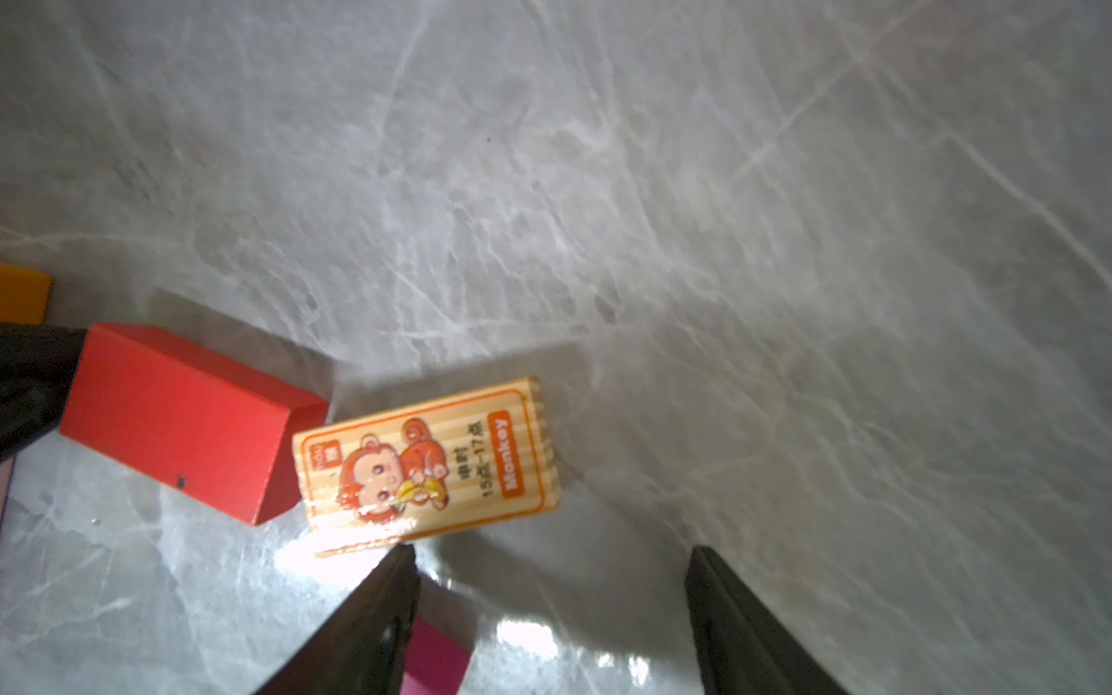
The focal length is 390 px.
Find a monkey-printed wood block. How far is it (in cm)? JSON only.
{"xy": [446, 464], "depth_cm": 9.0}
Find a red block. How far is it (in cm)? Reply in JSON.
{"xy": [168, 406], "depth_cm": 9.8}
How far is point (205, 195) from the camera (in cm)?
11.4
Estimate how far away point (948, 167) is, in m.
0.094
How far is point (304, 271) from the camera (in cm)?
11.1
